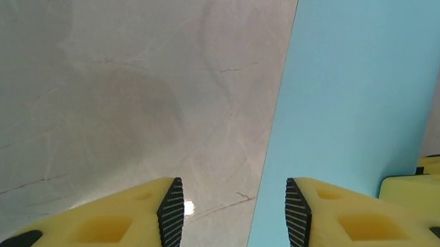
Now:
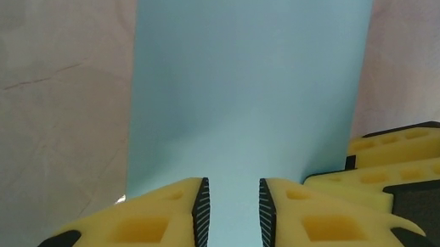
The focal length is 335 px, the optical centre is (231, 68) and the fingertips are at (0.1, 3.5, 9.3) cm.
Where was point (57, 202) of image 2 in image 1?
[230, 154]
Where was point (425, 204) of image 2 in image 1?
out of view
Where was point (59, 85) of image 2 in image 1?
[245, 74]
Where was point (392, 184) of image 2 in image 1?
out of view
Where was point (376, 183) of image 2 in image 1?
out of view
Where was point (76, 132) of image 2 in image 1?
[248, 109]
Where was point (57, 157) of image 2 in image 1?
[235, 123]
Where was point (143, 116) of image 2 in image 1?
[284, 106]
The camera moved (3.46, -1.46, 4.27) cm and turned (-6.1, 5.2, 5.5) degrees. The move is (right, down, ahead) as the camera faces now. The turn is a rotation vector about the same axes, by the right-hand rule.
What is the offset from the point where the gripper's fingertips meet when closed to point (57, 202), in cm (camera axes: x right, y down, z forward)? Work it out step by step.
Match in image 1: (230, 154)
Lens distortion: small
Corrected for the turn = (230, 154) rotated by (6.1, -5.2, -5.5) degrees = (206, 118)
Disparity in x = 206 - 57 = 149 px
Pixels from centre = 206 - 231 = -25 px
Depth = (focal length * move right - pixels from centre * move ahead) / disparity = (335 * 3.46 - (-25) * 4.27) / 149 = (1159.1 - (-106.75)) / 149 = 1265.85 / 149 = 8.5 cm
Right of the camera = (x - centre x) * depth / focal length = (57 - 231) * 8.5 / 335 = -4.4 cm
Down from the camera = (y - centre y) * depth / focal length = (202 - 68) * 8.5 / 335 = 3.4 cm
Offset = (right, down, depth) - fingertips = (-4.4, 3.4, 8.5) - (0.1, 3.5, 9.3) = (-4.5, -0.1, -0.8) cm
Would closing now pinch that exact spot? maybe
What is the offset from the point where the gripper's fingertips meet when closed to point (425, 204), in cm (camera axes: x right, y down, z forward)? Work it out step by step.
Match in image 1: out of view, so can't triangulate
Estimated depth: about 10.3 cm
Right of the camera = (x - centre x) * depth / focal length = (425 - 231) * 10.3 / 335 = 6.0 cm
Down from the camera = (y - centre y) * depth / focal length = (204 - 68) * 10.3 / 335 = 4.2 cm
Offset = (right, down, depth) - fingertips = (6.0, 4.2, 10.3) - (0.1, 3.5, 9.3) = (5.9, 0.7, 1.0) cm
Would closing now pinch that exact spot? no
